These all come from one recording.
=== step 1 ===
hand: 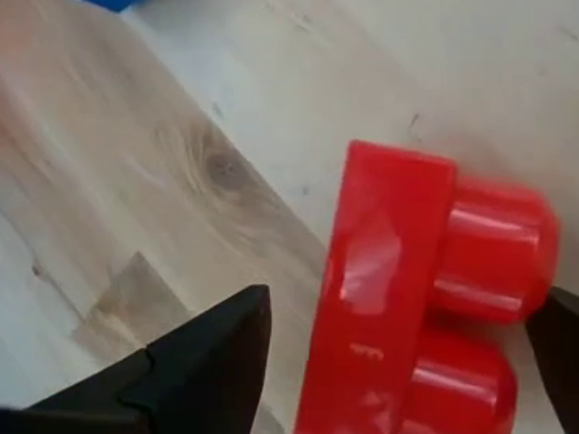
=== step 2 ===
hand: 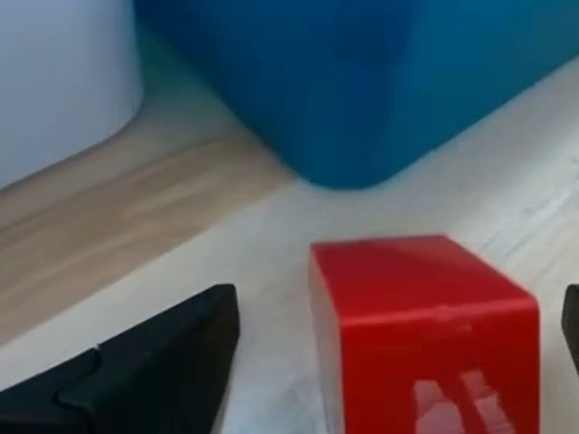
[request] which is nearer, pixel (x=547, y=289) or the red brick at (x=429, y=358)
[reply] the red brick at (x=429, y=358)
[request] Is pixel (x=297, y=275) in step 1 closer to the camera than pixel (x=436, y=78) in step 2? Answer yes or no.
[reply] no
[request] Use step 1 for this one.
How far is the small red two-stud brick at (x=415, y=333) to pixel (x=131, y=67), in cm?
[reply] approx. 11.1 centimeters
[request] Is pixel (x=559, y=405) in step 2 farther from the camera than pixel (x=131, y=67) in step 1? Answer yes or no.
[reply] no
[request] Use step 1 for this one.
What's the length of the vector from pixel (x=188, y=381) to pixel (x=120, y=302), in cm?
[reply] approx. 9.6 centimeters
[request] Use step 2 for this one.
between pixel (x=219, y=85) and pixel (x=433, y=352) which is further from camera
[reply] pixel (x=219, y=85)
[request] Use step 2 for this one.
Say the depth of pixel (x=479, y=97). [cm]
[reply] approx. 13.1 centimeters
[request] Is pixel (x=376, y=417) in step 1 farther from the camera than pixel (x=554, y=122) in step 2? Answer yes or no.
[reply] no
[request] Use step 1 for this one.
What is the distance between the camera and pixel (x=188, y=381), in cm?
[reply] approx. 6.8 centimeters
